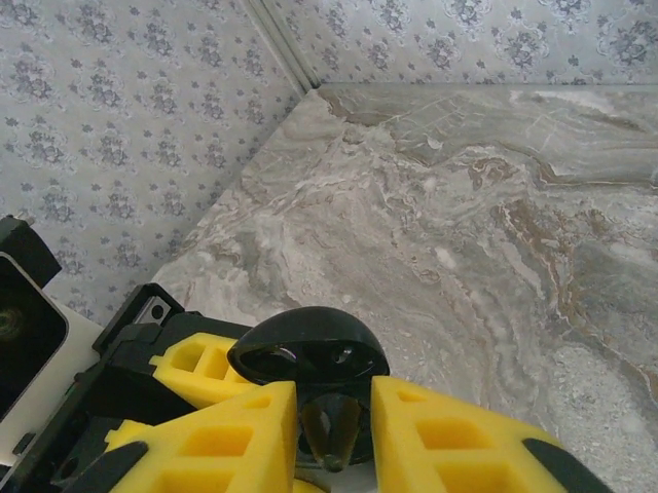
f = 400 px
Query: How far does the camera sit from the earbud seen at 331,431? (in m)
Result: Estimated at 0.094 m.
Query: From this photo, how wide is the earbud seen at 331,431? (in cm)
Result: Somewhere near 1.3 cm.
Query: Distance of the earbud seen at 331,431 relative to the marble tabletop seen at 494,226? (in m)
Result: Roughly 0.361 m.
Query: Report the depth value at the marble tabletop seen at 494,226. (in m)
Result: Roughly 0.408 m from the viewpoint.
